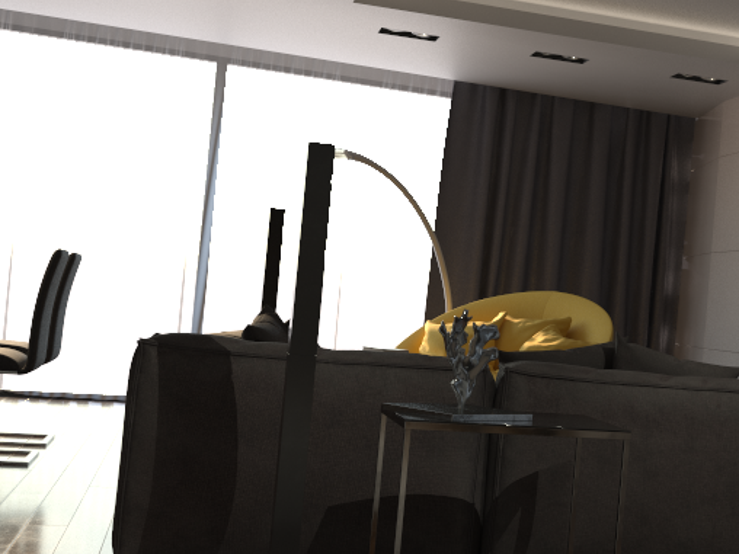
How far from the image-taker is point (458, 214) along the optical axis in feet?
31.6

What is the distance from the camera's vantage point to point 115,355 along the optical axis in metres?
9.46

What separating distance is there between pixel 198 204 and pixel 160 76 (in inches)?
36.6

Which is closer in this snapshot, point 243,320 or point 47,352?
point 47,352

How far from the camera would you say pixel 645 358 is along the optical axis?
13.8 ft

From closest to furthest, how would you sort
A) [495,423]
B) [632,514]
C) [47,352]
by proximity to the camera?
[495,423] < [632,514] < [47,352]

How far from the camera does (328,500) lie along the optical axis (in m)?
3.90

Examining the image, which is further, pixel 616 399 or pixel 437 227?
pixel 437 227

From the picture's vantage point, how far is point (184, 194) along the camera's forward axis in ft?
31.3

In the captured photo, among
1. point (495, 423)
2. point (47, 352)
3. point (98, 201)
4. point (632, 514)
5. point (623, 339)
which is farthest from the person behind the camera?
point (98, 201)

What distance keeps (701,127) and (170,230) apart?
4.00 meters

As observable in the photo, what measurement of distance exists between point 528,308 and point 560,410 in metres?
4.50

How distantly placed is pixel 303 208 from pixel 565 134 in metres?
6.42

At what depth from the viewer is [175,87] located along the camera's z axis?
9.56m

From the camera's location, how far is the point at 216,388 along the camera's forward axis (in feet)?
13.0

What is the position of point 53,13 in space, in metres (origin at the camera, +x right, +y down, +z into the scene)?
(-1.96, -1.68, 8.81)

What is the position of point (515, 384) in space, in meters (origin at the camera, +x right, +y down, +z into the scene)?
(0.44, 0.33, 3.93)

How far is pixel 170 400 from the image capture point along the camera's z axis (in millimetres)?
3960

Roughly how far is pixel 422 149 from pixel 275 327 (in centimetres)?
536

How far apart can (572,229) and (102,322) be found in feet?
11.3

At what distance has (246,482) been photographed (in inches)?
154

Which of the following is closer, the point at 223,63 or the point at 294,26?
the point at 294,26

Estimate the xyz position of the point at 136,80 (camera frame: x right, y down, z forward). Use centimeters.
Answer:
(-157, -136, 944)
